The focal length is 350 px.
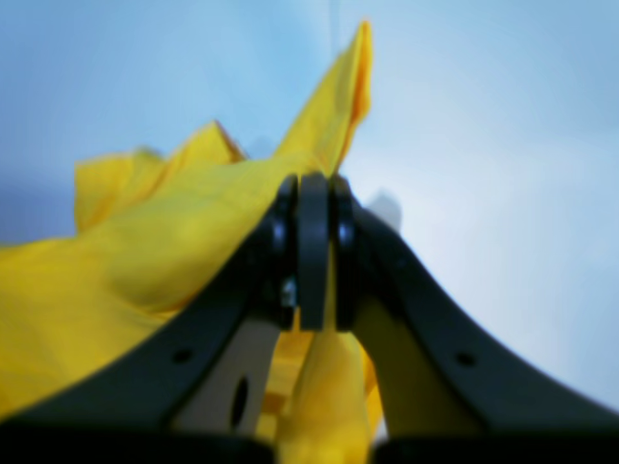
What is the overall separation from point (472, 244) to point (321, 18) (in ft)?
0.738

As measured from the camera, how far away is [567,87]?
0.838ft

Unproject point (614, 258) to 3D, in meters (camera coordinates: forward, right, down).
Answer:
(0.240, 0.216, 0.019)

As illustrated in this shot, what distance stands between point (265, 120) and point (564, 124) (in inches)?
9.13

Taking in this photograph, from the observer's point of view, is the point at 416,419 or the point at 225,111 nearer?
the point at 416,419

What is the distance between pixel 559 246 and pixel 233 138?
267mm

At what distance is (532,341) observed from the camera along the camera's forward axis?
0.824ft

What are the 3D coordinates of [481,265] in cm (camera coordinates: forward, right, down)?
(26.2, 13.1, 2.6)

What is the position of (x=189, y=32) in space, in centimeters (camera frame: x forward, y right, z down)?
(32.7, -10.9, -18.3)

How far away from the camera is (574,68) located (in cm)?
25.5

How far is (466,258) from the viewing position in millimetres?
265

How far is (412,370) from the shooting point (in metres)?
0.065

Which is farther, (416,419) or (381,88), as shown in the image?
(381,88)

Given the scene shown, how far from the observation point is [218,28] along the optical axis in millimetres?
321

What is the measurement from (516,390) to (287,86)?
0.293 m

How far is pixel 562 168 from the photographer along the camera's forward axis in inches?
9.94

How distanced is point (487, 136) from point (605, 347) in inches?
6.78

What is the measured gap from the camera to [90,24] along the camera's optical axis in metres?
0.357

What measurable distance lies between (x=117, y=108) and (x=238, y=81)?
0.407ft

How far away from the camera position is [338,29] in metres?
0.296
